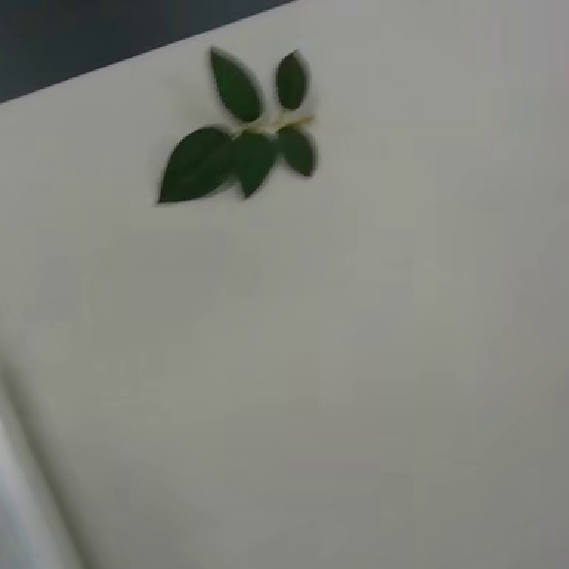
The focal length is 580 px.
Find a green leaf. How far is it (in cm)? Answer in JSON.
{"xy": [237, 90], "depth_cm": 44.8}
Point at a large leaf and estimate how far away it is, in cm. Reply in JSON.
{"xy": [203, 163], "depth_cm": 43.6}
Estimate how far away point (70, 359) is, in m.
0.384
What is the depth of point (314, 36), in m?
0.495
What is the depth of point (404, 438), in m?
0.393
